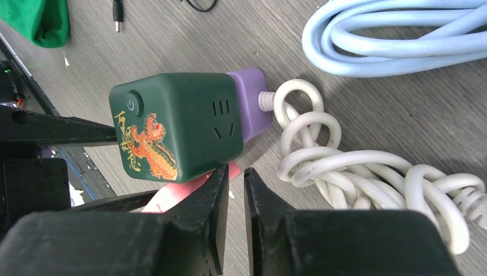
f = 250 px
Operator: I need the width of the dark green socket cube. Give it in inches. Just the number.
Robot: 2.9
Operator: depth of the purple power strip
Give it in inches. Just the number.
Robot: 6.5
